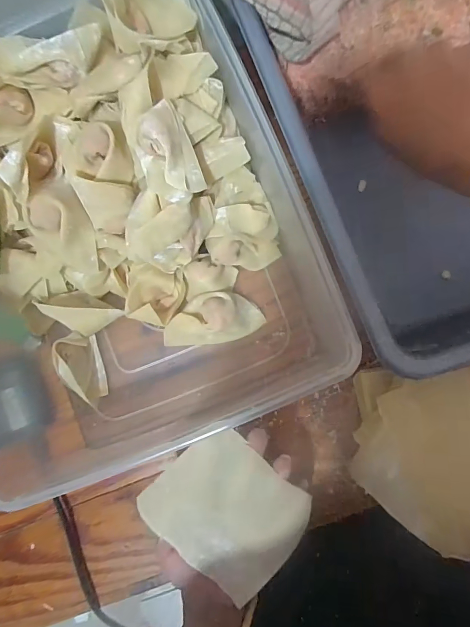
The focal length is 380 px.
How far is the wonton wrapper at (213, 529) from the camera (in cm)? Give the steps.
Edges: (168, 464), (284, 563)
True size ≈ 12.3 cm
Size in the image = √((284 − 168)² + (563 − 464)²) = 153 px
Distance = focal length × true size / size in the image = 380 × 12.3 / 153 = 30.5 cm
